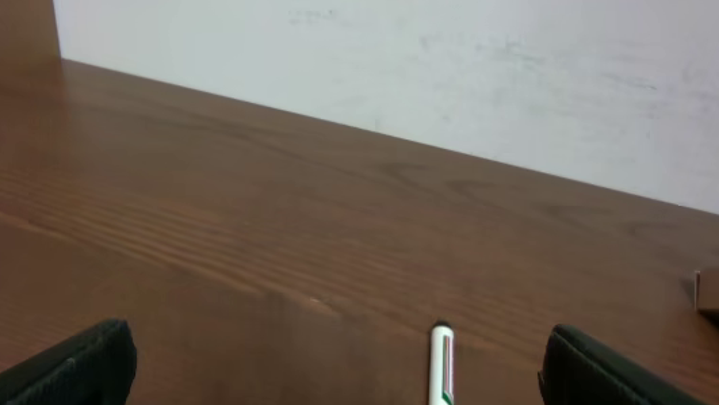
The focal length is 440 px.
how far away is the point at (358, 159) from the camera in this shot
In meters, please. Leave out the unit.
0.541
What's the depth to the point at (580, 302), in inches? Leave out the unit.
15.6
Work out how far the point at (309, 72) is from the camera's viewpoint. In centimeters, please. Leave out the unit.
59.5
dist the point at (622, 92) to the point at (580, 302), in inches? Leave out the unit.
11.7
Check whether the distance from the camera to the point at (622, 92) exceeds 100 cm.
No
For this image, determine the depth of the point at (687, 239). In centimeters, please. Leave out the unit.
53.7
